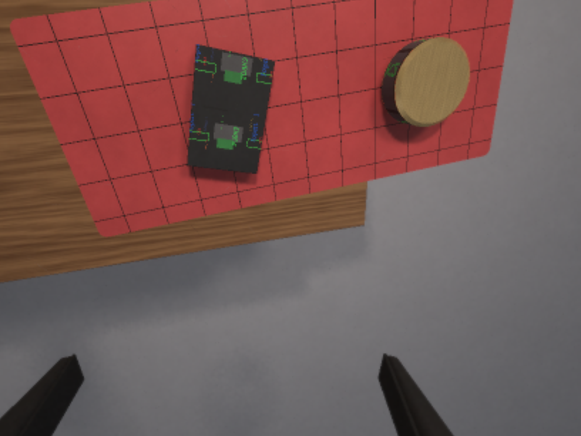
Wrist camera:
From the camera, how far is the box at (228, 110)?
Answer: roughly 12 in
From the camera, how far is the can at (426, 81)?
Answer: roughly 13 in
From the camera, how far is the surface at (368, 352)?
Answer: roughly 75 in
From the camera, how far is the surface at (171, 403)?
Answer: roughly 67 in
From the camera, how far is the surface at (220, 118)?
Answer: roughly 12 in
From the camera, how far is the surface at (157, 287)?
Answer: roughly 54 in
